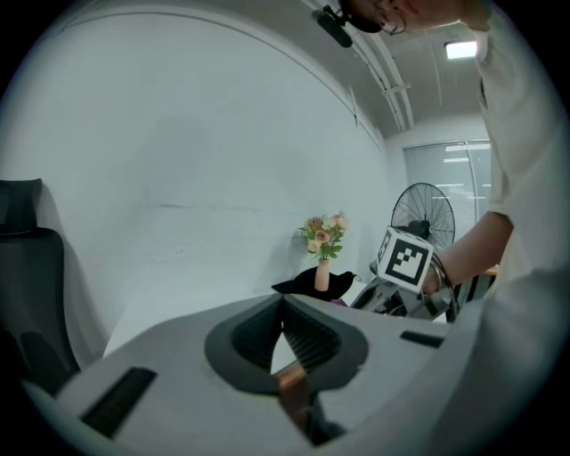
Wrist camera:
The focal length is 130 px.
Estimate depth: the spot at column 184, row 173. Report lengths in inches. 12.9
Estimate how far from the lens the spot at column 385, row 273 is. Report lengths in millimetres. 155
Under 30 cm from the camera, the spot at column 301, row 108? No.
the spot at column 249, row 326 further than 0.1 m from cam No.
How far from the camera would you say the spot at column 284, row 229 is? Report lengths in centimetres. 56.4
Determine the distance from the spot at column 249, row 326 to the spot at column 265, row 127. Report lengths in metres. 0.635
